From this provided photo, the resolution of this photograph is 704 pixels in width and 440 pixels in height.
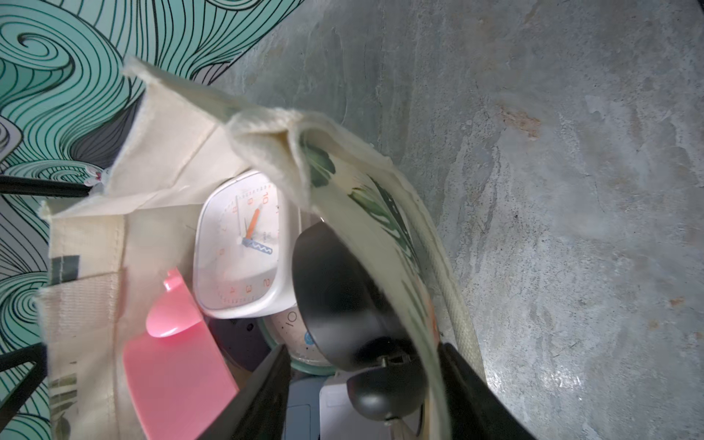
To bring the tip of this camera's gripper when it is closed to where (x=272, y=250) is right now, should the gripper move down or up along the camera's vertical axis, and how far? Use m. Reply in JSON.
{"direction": "up", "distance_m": 0.031}

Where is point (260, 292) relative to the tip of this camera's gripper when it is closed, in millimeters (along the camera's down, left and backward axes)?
(-7, 62, -60)

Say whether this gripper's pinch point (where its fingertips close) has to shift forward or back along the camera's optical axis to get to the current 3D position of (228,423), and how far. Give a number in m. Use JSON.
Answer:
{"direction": "back", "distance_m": 0.034}

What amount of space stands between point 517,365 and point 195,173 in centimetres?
34.0

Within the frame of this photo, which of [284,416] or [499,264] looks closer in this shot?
[284,416]

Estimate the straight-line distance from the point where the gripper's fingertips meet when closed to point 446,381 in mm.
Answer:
31

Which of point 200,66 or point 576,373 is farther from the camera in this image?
point 200,66

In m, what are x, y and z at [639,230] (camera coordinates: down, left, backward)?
(0.012, -0.258, -0.226)

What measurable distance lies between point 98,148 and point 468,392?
2.772 ft

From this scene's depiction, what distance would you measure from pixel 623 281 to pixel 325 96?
15.60 inches

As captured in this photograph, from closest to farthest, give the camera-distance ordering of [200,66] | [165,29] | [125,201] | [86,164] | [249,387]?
[249,387], [125,201], [165,29], [200,66], [86,164]

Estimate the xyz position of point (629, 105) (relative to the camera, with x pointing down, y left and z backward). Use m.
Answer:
(-0.098, -0.254, -0.231)

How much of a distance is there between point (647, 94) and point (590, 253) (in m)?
0.144

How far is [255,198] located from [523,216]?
263 mm

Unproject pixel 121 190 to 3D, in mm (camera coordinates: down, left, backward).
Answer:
(-14, 133, -138)

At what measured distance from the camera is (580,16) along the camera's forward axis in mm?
248

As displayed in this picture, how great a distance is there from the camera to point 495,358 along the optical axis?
0.270 metres

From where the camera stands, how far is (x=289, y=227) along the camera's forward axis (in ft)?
0.505

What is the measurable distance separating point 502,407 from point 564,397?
10.75 inches

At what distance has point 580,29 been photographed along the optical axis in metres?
0.248

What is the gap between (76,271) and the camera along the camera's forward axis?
0.161 meters

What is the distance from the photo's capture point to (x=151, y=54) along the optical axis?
0.431 metres

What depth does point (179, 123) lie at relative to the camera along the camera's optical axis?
0.107m

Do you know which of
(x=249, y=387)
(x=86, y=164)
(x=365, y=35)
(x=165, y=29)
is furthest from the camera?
(x=86, y=164)

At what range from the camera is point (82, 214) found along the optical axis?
150 millimetres

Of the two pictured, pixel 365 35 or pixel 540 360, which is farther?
pixel 365 35

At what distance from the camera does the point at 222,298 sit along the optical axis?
165 millimetres
